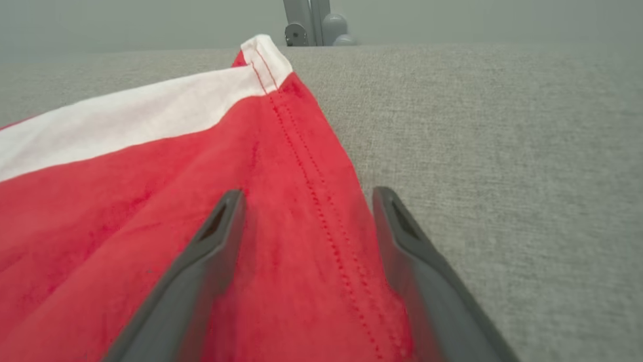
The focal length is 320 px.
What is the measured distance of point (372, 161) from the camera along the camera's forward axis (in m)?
0.141

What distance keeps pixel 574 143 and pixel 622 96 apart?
48 millimetres

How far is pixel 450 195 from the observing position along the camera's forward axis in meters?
0.126

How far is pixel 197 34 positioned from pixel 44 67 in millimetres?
330

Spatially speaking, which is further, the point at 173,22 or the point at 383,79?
the point at 173,22

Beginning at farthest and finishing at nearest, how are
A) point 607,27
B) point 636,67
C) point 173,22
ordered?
1. point 173,22
2. point 607,27
3. point 636,67

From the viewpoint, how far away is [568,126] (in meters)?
0.146

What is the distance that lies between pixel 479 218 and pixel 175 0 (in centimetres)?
58.2

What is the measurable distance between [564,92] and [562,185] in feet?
0.212

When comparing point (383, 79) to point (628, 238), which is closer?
point (628, 238)

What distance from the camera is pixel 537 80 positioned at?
17.2cm

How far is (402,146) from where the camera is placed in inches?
5.75

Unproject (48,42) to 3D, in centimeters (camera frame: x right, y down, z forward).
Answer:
(-56.7, -28.8, 61.3)

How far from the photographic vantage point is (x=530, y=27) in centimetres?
45.7

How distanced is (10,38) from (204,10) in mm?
482

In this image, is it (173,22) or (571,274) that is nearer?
(571,274)

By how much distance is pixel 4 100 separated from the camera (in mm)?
227

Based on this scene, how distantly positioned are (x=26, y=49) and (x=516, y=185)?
3.021ft

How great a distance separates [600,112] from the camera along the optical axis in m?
0.151

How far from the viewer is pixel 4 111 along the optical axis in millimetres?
212

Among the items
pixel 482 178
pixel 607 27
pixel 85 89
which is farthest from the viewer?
pixel 607 27

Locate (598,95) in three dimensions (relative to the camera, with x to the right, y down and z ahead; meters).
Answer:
(0.131, -0.041, 0.158)

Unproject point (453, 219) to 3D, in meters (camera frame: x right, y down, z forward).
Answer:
(0.047, 0.014, 0.120)
